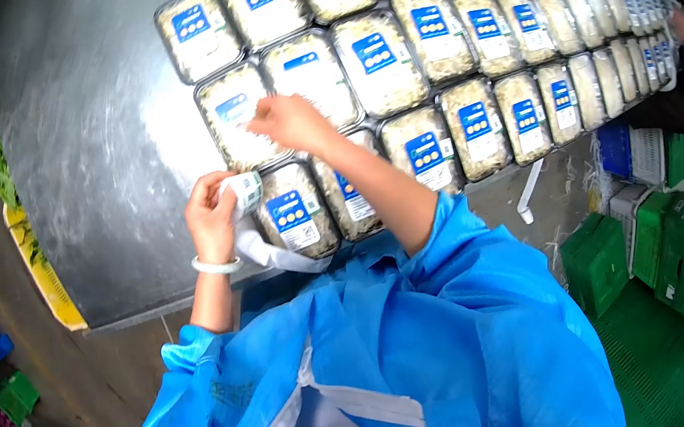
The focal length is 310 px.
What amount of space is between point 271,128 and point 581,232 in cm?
192.2

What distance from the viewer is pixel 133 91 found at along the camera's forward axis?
475mm

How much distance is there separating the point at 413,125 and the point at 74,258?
2.657ft

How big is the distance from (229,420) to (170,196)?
1.562 feet

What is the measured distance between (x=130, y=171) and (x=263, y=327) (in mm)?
464

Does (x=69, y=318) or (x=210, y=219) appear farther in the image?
(x=69, y=318)

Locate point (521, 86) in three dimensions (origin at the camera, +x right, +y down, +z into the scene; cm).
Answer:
(37.2, -25.0, 51.5)

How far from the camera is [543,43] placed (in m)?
0.478

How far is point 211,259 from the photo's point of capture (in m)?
0.371

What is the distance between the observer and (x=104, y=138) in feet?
1.619

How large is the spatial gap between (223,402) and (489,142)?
0.568m

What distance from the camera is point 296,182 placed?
508mm

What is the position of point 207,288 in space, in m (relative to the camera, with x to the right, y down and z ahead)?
(-0.174, 0.100, 0.372)

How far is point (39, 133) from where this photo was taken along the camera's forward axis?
442 millimetres

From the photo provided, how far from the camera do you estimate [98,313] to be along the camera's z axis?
1.906 feet

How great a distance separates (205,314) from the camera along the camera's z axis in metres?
0.372

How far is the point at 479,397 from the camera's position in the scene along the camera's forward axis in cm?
16.1

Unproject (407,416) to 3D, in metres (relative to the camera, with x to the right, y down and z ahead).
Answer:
(0.039, 0.107, 0.138)

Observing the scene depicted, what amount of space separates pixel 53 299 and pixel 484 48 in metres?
1.530
